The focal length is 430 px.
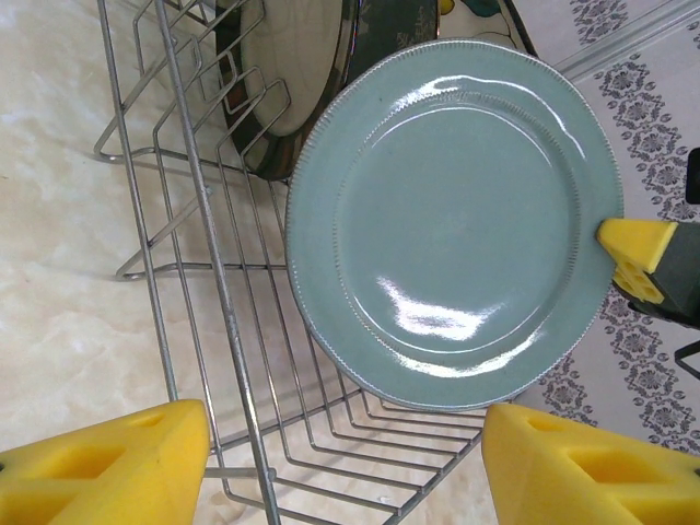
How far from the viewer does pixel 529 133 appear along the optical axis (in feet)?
0.858

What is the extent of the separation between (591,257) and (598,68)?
626 mm

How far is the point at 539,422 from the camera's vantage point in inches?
3.18

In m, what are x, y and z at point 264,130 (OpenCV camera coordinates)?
(-0.062, -0.106, 0.337)

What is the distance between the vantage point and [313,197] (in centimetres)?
23.3

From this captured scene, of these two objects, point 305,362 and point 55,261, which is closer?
point 55,261

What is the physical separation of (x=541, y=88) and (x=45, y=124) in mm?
293

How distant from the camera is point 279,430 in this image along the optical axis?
1.024 ft

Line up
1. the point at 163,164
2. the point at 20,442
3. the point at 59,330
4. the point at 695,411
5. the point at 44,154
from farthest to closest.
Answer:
the point at 695,411, the point at 163,164, the point at 44,154, the point at 59,330, the point at 20,442

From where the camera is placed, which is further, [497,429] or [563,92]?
[563,92]

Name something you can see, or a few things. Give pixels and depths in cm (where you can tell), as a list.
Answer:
- blue plate [454, 224]: 26.2 cm
- rack wires [219, 317]

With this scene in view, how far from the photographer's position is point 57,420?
0.206 m

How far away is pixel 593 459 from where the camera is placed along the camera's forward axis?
7.1 cm

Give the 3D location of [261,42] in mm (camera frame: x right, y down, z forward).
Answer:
(-65, -179, 342)

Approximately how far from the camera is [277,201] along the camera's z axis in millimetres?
406

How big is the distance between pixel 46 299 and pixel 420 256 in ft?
0.674

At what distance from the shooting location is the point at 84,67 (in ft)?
0.944

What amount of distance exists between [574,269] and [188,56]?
359 mm
